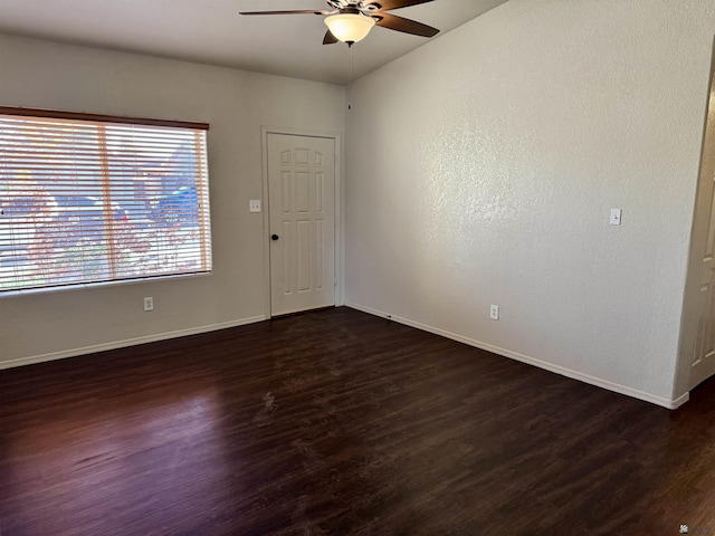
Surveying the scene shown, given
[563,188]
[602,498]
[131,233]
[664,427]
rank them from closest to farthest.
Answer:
[602,498], [664,427], [563,188], [131,233]

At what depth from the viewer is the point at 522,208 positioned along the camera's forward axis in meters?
3.59

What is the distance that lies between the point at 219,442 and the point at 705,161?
3265mm

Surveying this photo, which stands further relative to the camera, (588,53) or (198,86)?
(198,86)

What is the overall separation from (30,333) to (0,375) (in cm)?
36

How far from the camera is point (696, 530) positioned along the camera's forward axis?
184 cm

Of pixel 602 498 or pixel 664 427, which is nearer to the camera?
pixel 602 498

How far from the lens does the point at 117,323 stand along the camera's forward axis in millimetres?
4004

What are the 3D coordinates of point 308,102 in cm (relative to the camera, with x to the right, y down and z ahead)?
(-53, -181, 493)

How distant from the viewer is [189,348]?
402cm

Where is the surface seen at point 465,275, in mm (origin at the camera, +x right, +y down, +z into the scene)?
(977, 66, 4098)

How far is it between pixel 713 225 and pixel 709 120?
693 mm

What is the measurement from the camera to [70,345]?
12.5ft

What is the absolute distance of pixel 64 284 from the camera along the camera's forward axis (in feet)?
12.1

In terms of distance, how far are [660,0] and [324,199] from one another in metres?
3.44

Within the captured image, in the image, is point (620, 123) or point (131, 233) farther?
point (131, 233)

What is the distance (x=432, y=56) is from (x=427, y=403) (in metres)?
3.08

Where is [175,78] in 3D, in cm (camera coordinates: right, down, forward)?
(-163, -170, 406)

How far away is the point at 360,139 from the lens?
5.07m

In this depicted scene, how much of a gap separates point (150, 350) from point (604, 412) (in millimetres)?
3579

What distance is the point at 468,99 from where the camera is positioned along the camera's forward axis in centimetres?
389

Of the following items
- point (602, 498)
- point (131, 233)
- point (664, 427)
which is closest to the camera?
point (602, 498)

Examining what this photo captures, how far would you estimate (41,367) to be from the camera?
356cm
